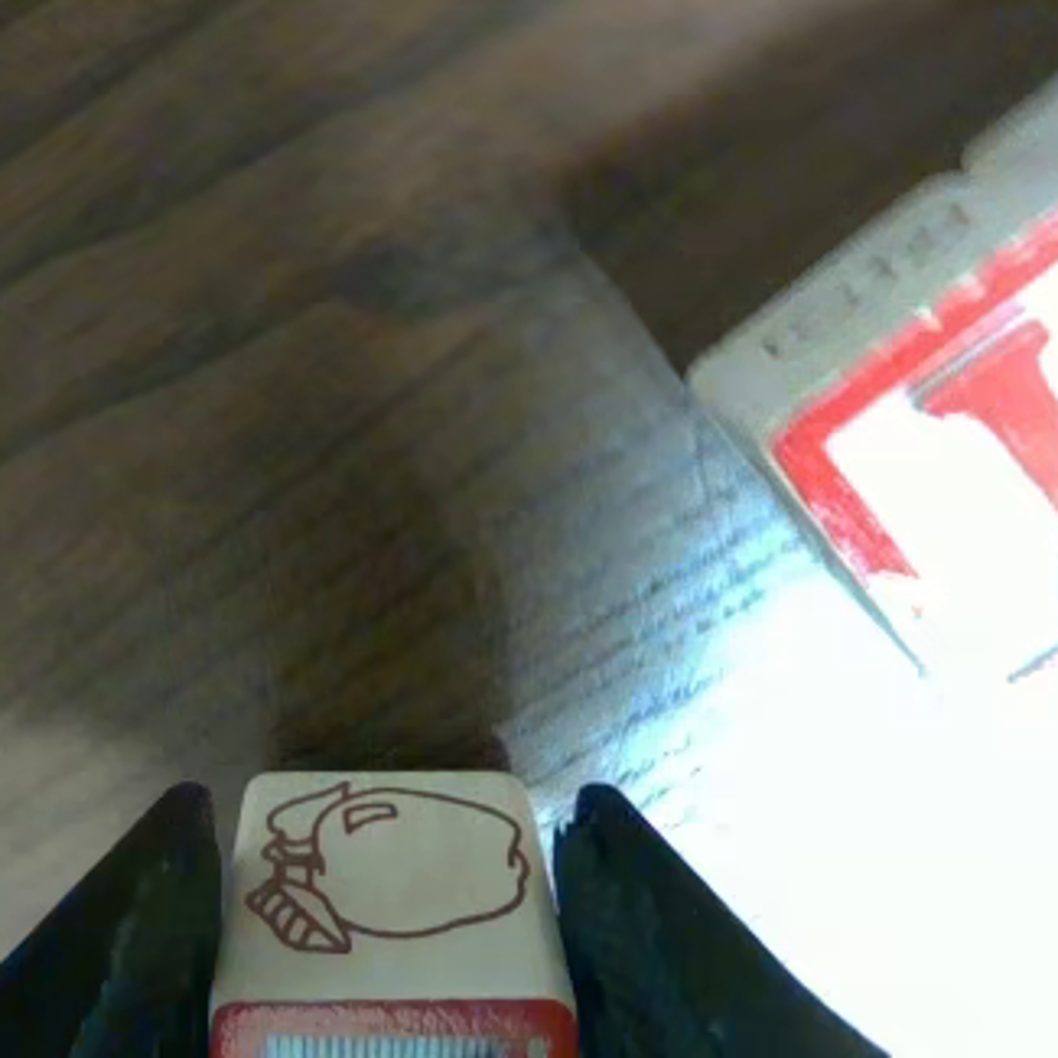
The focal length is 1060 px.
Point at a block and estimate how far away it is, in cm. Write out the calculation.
Pixel: (389, 955)
Endpoints: (229, 914), (551, 914)
Apparent span = 551 - 229 = 322 px
Physical span ≈ 2.6 cm
Distance from the camera = focal length · physical span / apparent span = 1060 · 2.6 / 322 = 8.6 cm
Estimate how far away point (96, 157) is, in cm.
10.2
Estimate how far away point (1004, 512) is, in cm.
7.2
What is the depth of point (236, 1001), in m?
0.079
